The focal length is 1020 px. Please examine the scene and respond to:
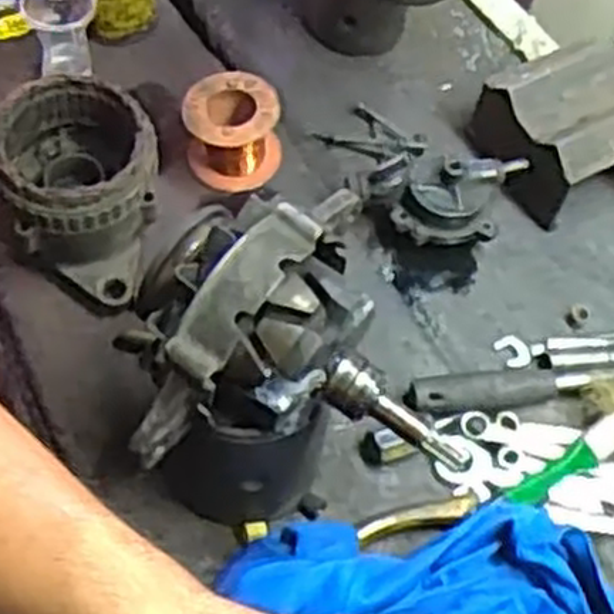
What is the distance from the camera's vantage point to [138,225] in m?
0.782

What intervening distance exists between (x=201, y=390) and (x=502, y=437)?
0.301 meters

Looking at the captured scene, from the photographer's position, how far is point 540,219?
0.847 meters

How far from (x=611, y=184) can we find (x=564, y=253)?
0.080 meters

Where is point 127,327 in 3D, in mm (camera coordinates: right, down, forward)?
(-140, 15, 796)

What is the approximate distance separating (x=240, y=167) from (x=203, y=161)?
0.200ft

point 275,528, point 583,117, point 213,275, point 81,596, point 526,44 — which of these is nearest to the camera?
point 81,596

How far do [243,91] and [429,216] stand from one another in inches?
7.48

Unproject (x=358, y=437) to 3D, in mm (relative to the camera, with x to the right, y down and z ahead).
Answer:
(37, 92, 757)

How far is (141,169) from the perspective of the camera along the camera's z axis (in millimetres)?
755

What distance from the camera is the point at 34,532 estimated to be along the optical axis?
37.5cm

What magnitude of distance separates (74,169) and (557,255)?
16.25 inches

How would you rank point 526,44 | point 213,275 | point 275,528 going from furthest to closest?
point 526,44
point 275,528
point 213,275

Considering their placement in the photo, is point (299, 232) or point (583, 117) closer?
point (299, 232)

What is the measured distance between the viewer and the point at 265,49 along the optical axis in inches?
38.07

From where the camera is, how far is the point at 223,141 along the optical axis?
82.9cm

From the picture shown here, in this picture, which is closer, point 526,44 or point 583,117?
point 583,117

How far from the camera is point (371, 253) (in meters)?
0.854

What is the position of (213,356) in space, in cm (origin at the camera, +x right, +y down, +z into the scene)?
(-4.9, 2.4, 53.4)

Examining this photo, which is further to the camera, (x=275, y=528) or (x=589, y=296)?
(x=589, y=296)

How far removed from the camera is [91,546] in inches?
14.82

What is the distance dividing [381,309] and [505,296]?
105 mm

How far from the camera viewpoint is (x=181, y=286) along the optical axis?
54.1 cm
